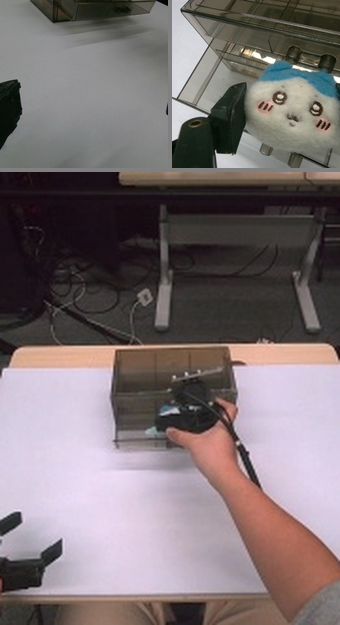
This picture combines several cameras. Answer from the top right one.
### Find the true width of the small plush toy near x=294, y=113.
4.8 centimeters.

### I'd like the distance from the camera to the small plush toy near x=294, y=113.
7.0 centimeters.

